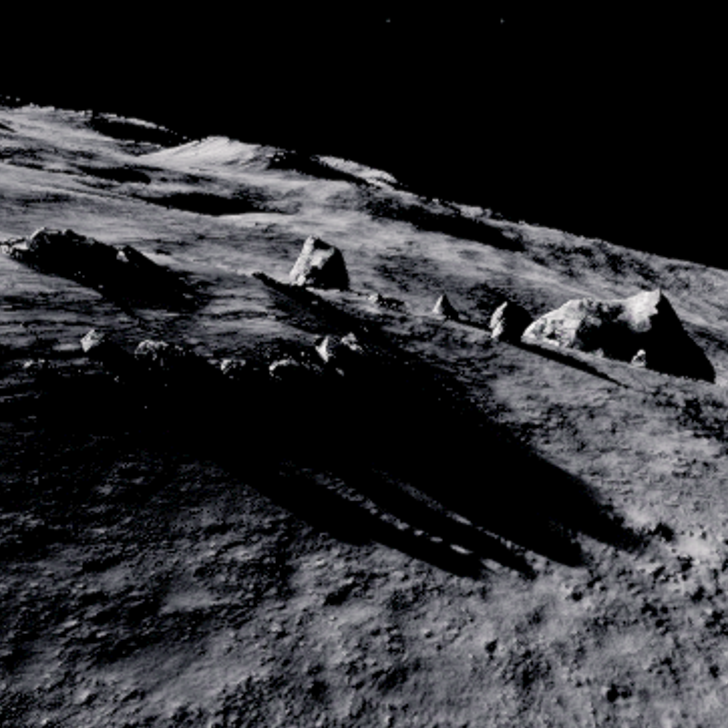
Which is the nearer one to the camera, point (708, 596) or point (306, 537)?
point (306, 537)

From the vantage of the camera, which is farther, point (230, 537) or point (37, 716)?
point (230, 537)

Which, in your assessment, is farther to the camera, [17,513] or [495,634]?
[495,634]

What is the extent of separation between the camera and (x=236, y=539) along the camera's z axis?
1246 centimetres

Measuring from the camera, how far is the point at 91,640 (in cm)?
900

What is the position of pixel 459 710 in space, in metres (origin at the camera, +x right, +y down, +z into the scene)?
(1.44, 5.27, 9.84)

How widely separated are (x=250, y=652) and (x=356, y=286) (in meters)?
63.6

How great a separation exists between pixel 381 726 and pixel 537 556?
23.8 ft

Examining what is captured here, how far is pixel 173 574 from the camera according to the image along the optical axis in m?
10.9

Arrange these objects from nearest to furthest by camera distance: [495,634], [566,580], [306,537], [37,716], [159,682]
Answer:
[37,716] → [159,682] → [495,634] → [306,537] → [566,580]

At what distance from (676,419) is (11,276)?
29291 millimetres

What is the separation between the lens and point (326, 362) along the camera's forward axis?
21608mm

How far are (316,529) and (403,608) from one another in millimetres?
2605

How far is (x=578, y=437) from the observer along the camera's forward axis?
2479 cm

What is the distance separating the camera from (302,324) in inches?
983

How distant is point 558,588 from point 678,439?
17118 millimetres

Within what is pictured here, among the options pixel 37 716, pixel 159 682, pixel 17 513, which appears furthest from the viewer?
pixel 17 513

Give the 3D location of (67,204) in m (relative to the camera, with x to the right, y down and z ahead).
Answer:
(-36.52, -19.62, 78.37)

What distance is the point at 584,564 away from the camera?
15.5 m

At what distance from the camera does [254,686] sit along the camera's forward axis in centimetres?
913

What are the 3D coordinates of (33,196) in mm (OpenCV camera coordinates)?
(-40396, -20446, 77674)

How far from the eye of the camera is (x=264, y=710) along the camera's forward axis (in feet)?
28.8

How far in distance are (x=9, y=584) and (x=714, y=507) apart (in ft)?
67.8
